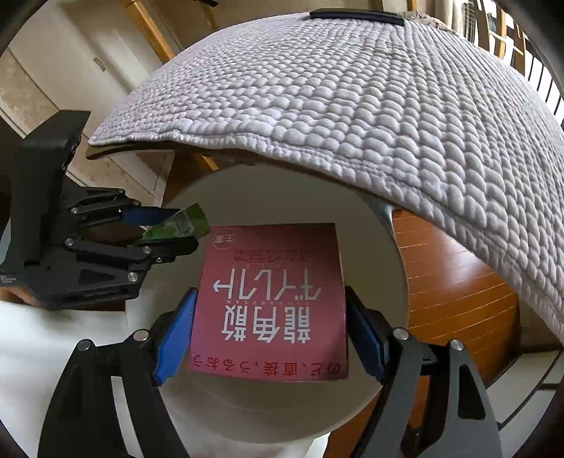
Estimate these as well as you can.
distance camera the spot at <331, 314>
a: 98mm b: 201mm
a

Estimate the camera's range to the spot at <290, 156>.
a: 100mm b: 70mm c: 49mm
a

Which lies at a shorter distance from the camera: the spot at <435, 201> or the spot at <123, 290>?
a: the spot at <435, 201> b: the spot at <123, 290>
a

